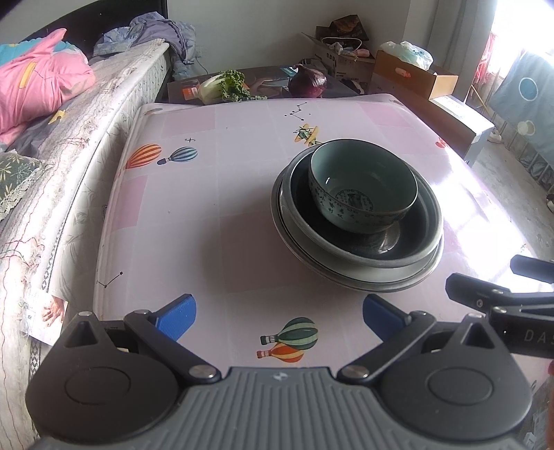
- distance camera the spot at (226,294)
No need to be exact. Tell me briefly.
- In camera coordinates, the spot at (226,294) has a depth of 238 millimeters.
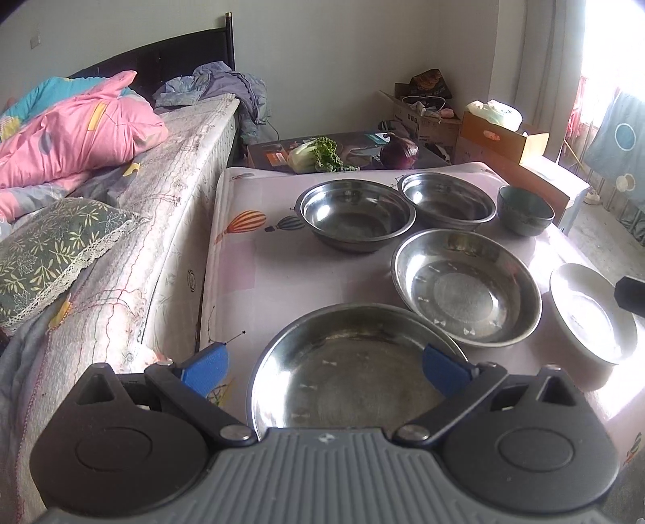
- distance camera the spot at (450,109)
No need to be exact. Tell me briefly.
- In camera coordinates, the spot at (450,109) has a depth of 1501 millimeters.
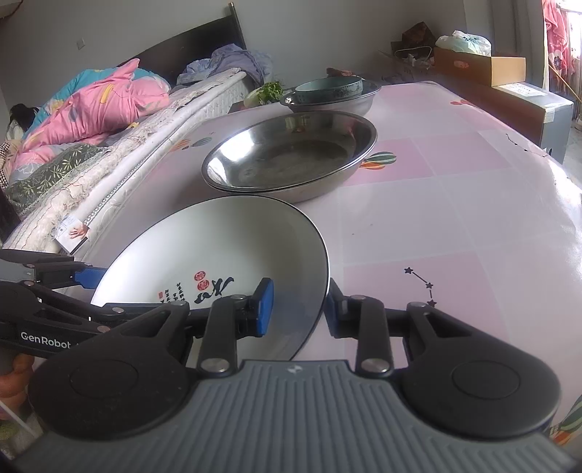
- distance camera the spot at (417,314)
No need to be exact. Tell me briefly.
- In camera coordinates, the spot at (417,314) has a depth of 78 millimeters.
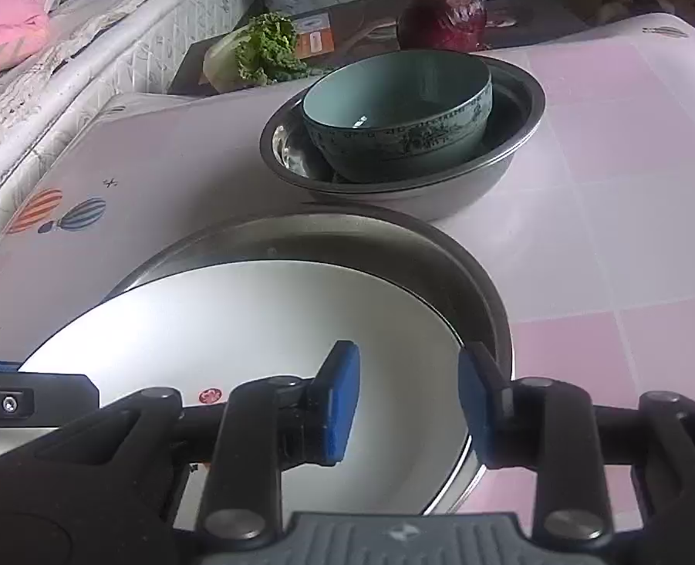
- distance camera the spot at (5,98)
No need to be exact. Tell me briefly.
- In camera coordinates, the spot at (5,98) has a depth of 596 millimeters.
